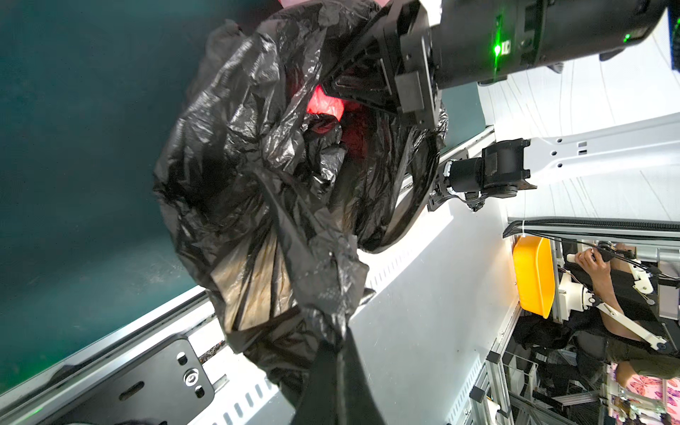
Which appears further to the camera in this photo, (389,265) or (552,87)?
(552,87)

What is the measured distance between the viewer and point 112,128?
0.601 ft

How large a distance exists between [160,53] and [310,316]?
243 mm

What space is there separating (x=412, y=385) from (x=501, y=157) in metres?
0.40

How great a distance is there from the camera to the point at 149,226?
19.7cm

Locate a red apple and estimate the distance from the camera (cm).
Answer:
(325, 105), 20.4 cm

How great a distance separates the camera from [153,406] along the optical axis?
7.53 inches

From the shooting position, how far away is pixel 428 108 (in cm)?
15.2

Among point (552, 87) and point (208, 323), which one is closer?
point (208, 323)

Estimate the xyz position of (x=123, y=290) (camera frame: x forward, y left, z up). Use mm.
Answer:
(187, 168, -62)

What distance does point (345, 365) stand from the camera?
72 mm

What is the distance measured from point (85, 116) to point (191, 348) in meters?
0.19

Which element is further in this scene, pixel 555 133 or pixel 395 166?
pixel 555 133

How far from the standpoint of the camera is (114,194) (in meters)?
0.18

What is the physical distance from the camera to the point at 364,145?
226mm

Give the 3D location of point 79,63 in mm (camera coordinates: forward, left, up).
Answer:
(173, 188, 98)

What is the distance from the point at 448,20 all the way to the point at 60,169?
0.889 feet

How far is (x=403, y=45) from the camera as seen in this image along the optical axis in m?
0.13

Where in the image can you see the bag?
[238, 165]
